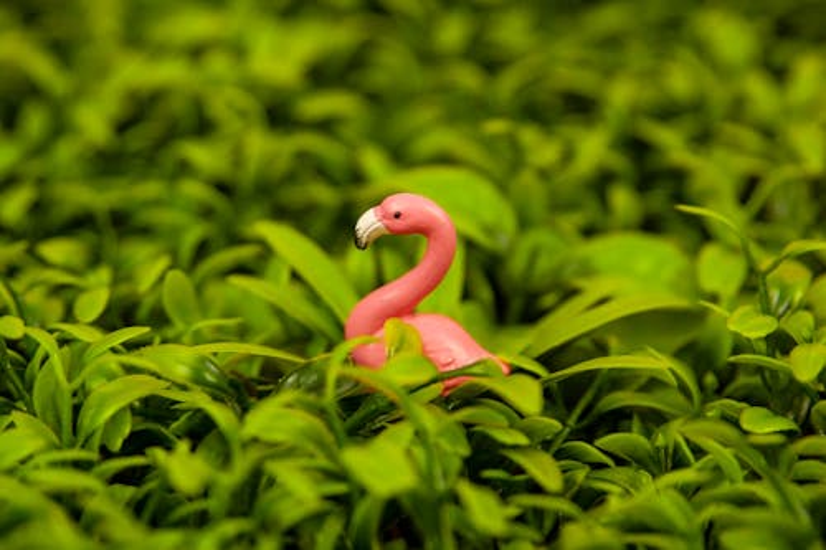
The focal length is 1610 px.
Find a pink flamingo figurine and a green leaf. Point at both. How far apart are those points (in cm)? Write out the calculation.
Pink flamingo figurine: at (413, 288), depth ~ 28.1 cm
Green leaf: at (595, 319), depth ~ 28.6 cm
Gap in the image plane ~ 3.3 cm
Depth gap = 28.6 - 28.1 = 0.5 cm
Distance = sqrt(gap in the image plane**2 + depth gap**2) = sqrt(3.3**2 + 0.5**2) = 3.3 cm
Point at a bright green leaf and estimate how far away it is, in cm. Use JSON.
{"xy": [309, 265], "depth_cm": 30.7}
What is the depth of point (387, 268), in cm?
32.3
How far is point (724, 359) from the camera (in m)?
0.299
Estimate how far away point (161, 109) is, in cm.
40.2
